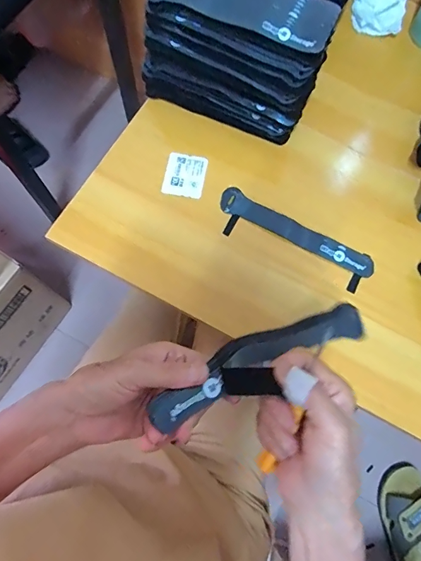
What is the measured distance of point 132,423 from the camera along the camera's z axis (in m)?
0.283

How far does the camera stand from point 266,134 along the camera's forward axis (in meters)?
0.504

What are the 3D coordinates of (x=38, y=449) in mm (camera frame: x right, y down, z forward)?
(-125, 123, 283)

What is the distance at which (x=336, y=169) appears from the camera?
505mm

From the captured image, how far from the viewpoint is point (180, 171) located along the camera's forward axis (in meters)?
0.495

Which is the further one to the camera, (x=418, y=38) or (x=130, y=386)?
(x=418, y=38)

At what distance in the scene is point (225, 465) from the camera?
468 mm

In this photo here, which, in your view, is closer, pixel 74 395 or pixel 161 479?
pixel 74 395

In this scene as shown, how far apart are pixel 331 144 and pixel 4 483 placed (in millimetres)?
502

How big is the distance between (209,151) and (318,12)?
7.54 inches

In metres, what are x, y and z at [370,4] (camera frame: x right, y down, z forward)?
(0.241, -0.416, 0.583)

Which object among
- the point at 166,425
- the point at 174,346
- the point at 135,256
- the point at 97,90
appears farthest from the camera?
the point at 97,90

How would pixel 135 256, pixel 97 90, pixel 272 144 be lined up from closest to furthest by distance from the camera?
pixel 135 256, pixel 272 144, pixel 97 90

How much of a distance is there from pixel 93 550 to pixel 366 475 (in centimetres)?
77.7

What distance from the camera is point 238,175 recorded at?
0.498 meters

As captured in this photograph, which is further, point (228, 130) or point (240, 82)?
point (228, 130)

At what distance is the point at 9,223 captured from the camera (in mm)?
1186

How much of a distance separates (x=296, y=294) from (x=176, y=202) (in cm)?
18.4

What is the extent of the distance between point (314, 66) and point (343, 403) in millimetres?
347

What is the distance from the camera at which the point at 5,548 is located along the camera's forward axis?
21.9cm

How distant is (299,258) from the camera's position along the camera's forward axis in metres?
0.458

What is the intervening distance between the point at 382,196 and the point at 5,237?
907 mm

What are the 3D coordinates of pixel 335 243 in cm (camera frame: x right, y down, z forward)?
(15.1, -4.5, 46.7)
